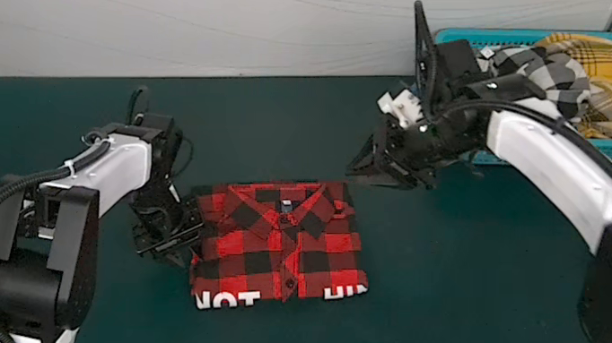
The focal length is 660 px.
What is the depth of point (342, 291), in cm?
93.3
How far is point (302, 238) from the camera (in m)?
0.981
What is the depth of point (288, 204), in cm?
101.2
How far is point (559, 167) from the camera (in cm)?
59.6
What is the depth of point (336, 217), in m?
1.018
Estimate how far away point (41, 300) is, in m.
0.561
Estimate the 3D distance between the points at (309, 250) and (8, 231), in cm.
49.3
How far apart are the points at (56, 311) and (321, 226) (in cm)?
51.0
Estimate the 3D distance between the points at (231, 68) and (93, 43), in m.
0.261
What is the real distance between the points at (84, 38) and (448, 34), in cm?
66.2
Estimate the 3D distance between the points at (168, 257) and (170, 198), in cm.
9.1
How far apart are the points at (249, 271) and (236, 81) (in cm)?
42.3
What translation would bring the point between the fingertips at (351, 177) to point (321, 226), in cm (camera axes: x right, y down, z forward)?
-3.3, 7.9, 8.6
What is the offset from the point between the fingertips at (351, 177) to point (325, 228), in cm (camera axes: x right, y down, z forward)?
-2.7, 8.3, 8.9
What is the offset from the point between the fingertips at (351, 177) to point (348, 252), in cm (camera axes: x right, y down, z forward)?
0.4, 11.3, 5.7
